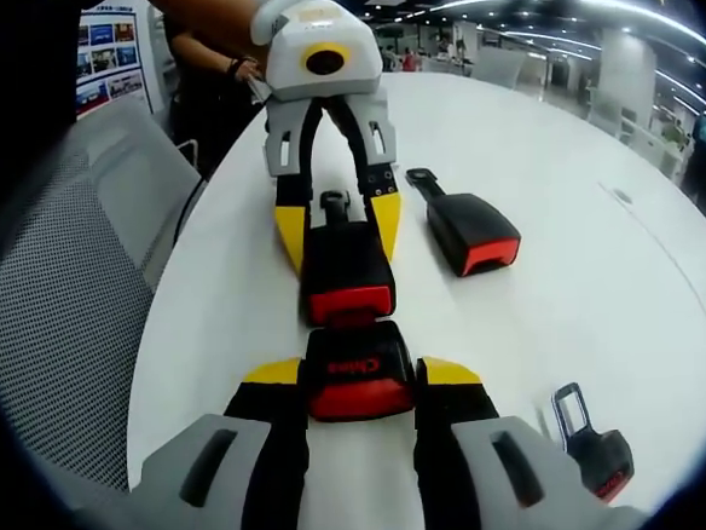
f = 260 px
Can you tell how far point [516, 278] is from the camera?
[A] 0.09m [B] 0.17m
B
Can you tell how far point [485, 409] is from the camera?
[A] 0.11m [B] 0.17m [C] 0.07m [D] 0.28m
C
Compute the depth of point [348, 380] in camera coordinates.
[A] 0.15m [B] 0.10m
B
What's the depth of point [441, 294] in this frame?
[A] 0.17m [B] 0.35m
A
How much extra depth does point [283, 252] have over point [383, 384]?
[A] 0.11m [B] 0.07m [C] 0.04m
A
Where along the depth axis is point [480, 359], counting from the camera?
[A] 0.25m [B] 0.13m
B
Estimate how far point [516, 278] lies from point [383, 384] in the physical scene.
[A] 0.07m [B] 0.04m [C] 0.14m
C
